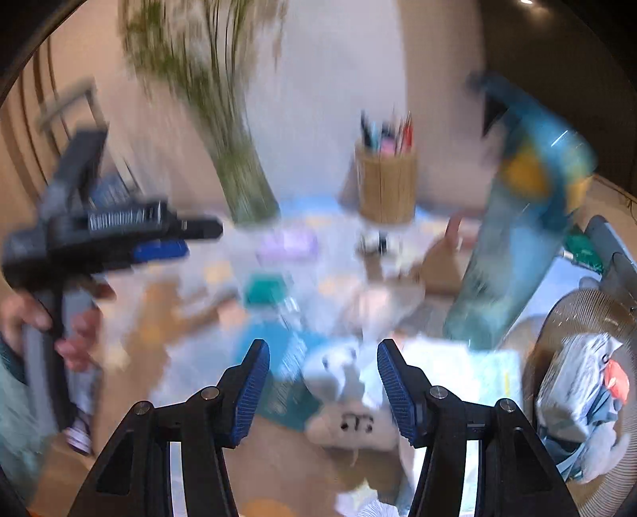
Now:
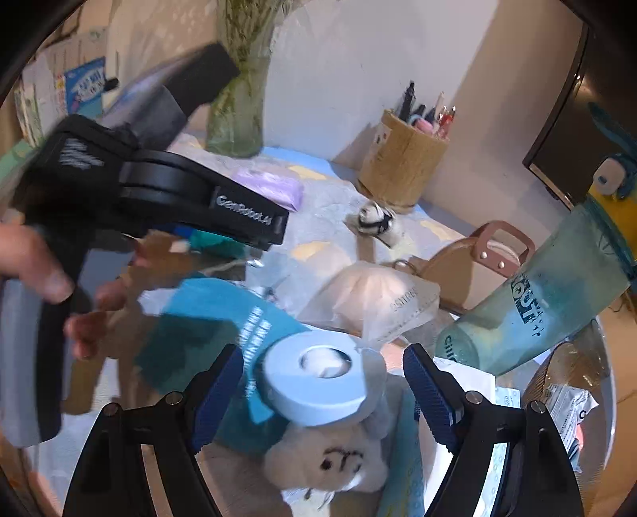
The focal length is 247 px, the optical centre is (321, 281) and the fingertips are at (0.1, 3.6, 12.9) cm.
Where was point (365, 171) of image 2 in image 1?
[362, 201]
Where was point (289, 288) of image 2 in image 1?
[317, 316]
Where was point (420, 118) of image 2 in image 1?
[382, 142]
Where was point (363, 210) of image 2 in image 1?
[363, 241]
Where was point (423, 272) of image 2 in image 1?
[420, 274]
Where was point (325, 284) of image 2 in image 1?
[344, 306]
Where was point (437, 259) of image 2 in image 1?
[426, 261]
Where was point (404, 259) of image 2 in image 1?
[405, 269]
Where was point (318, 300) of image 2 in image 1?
[340, 319]
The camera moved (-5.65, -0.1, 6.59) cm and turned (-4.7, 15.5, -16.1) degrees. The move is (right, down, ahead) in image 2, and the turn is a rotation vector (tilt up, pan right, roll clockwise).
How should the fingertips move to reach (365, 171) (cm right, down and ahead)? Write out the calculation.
Match in image 1: (362, 201)
Lens distortion: small
Corrected for the turn = (362, 201) rotated by (4.7, -15.5, 16.1) degrees = (319, 185)
Parallax in x = 319 - 365 = -46 px
Pixels from centre = 319 - 321 = -2 px
Depth = (focal length × move right - pixels from centre × move ahead) / parallax = (247 × (-5.65) - (-2) × 6.59) / (-46) = (-1395.55 - (-13.18)) / (-46) = -1382.37 / (-46) = 30.1 cm
Right of the camera ≈ 6.0 cm
Down from the camera ≈ -14.7 cm
From the fingertips = (right, down, depth) - fingertips = (6.0, -14.7, 30.1) - (0.1, 3.6, 12.9) = (5.9, -18.3, 17.2) cm
Is that point where the fingertips would close? no
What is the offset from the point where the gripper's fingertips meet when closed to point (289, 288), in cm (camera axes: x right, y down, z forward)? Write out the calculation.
Match in image 1: (317, 316)
Lens distortion: small
Corrected for the turn = (317, 316) rotated by (4.7, -15.5, 16.1) degrees = (242, 285)
Parallax in x = 242 - 289 = -47 px
Pixels from centre = 242 - 321 = -79 px
Depth = (focal length × move right - pixels from centre × move ahead) / parallax = (247 × (-5.65) - (-79) × 6.59) / (-47) = (-1395.55 - (-520.61)) / (-47) = -874.94 / (-47) = 18.6 cm
Right of the camera = (x - centre x) × depth / focal length = (289 - 321) × 18.6 / 247 = -2.4 cm
Down from the camera = (y - centre y) × depth / focal length = (288 - 281) × 18.6 / 247 = 0.5 cm
From the fingertips = (right, down, depth) - fingertips = (-2.4, 0.5, 18.6) - (0.1, 3.6, 12.9) = (-2.5, -3.1, 5.7) cm
Is that point where the fingertips would close? no
